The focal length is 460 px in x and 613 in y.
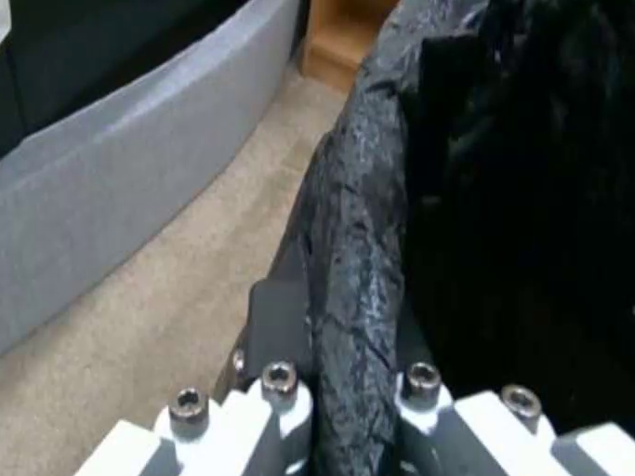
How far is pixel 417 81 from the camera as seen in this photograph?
0.141m

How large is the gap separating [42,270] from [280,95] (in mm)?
613

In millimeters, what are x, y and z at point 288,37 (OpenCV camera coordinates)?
(-62, -319, 980)

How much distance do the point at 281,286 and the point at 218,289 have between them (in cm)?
56.9

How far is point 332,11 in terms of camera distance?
111.8cm

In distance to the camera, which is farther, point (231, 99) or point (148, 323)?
point (231, 99)

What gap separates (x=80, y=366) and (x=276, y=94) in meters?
0.629

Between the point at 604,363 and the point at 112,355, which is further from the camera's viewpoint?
the point at 112,355

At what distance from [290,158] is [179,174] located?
0.253 metres

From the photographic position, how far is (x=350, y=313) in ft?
0.333

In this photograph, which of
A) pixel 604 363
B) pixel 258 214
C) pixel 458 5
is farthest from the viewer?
pixel 258 214

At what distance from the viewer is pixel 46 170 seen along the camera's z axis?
488 mm

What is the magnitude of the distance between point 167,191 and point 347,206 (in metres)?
0.620

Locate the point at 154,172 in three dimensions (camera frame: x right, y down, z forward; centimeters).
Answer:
(-23.6, -7.2, 64.5)

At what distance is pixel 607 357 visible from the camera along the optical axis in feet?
0.734

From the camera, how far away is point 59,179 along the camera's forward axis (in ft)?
1.665

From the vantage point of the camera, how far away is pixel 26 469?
45.9cm

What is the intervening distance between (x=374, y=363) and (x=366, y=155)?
43mm

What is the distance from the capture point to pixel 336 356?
0.097 metres

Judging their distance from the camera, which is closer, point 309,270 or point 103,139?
point 309,270

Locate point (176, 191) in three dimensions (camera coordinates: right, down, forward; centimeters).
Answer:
(-22.2, -5.6, 70.3)

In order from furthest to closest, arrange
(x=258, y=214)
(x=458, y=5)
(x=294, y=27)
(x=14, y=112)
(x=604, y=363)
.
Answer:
(x=294, y=27) > (x=258, y=214) > (x=14, y=112) > (x=604, y=363) > (x=458, y=5)

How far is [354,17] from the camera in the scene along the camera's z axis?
117.8 centimetres
